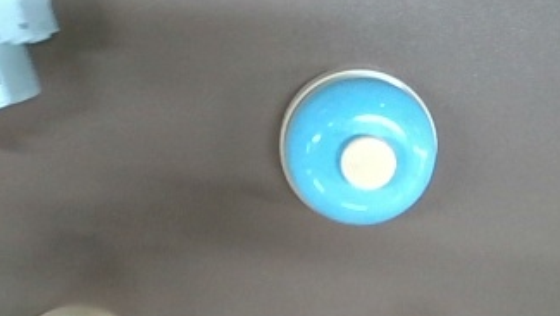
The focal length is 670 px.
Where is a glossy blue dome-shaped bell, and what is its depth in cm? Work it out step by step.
Pixel: (357, 137)
Edges: (281, 146), (436, 146)
Apparent size = 436 − 281 = 155 px
Real size ≈ 6.0 cm
Depth = focal length × real size / apparent size = 670 × 6.0 / 155 = 25.9 cm
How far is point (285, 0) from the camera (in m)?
0.278
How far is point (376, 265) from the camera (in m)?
0.289
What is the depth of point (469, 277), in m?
0.287
